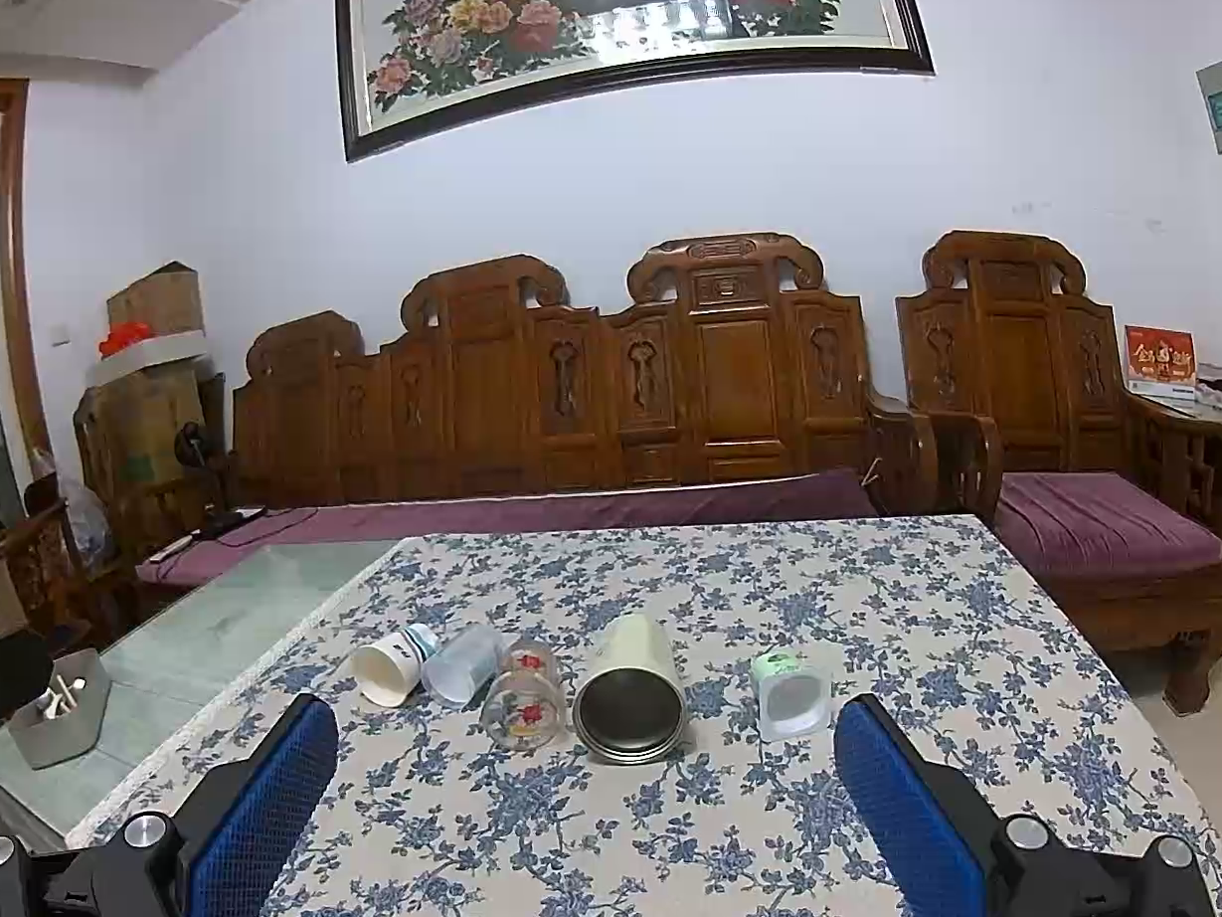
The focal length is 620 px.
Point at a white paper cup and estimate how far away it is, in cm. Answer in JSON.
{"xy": [387, 670], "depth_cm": 58.8}
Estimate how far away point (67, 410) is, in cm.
170.7
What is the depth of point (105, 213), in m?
1.720
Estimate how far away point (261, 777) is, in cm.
8.4
